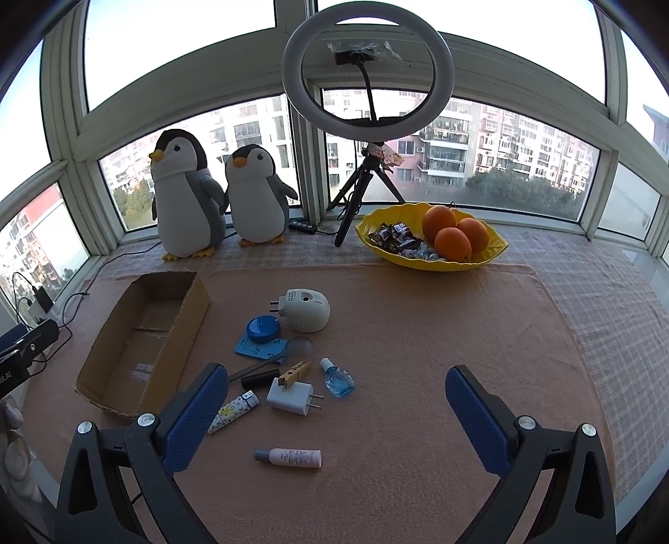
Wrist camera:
So how far away from us is the empty cardboard box seen at (141, 339) in this picture?
Options: 21.6 cm | 13.0 cm | 35.8 cm | 59.2 cm
35.8 cm
Looking at this photo, would you say the blue round case seen at (262, 327) is nearer to the camera than the white charger seen at (290, 396)?
Options: No | Yes
No
closest to cam between the spot at pixel (261, 73) and the wooden clothespin seen at (294, 373)?
Options: the wooden clothespin seen at (294, 373) | the spot at pixel (261, 73)
the wooden clothespin seen at (294, 373)
How far do you reckon the blue round case seen at (262, 327) is from the blue bottle seen at (337, 380)?
Options: 6.8 cm | 13.2 cm
13.2 cm
Which is nearer to us in this shot, the blue bottle seen at (337, 380) or the pink bottle seen at (292, 457)?
Options: the pink bottle | the blue bottle
the pink bottle
For the white plug-in night light seen at (305, 310) and the patterned tube seen at (233, 411), how much farther from the camera is the first?
Options: 10.3 cm | 7.1 cm
7.1 cm
